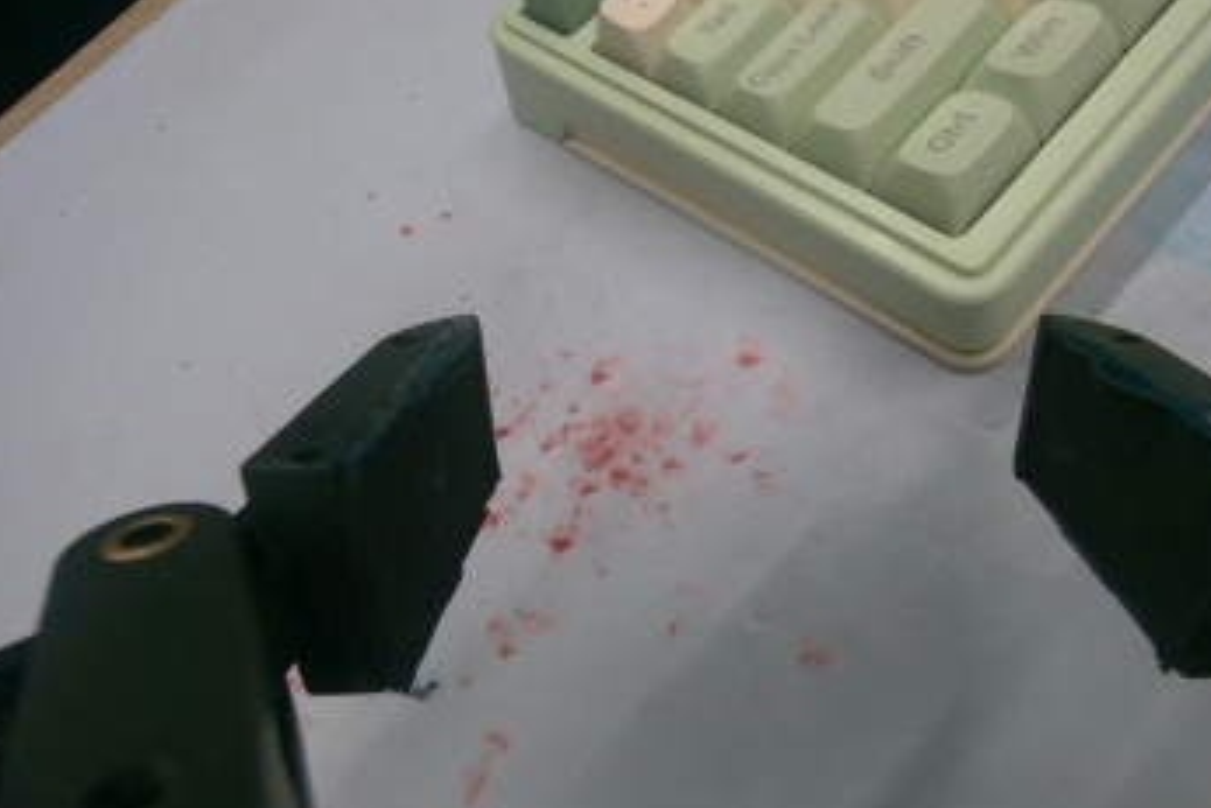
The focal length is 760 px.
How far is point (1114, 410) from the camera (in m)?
0.086
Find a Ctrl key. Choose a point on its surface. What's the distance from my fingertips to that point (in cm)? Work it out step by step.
Where the fingertips would meet: pixel (751, 381), depth ≈ 10.8 cm
Ctrl key: pixel (957, 162), depth ≈ 11.9 cm
Forward = object depth − fingertip depth = 11.9 − 10.8 = 1.1 cm
Right of the fingertips ≈ 3.3 cm
Down from the fingertips ≈ -3.5 cm
Straight-line distance = √(forward² + right² + down²) = √(1.1² + 3.3² + (-3.5)²) = 4.9 cm
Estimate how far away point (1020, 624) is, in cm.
11.3
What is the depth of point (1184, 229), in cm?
13.3
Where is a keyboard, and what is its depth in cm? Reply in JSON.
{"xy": [915, 141], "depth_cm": 12.4}
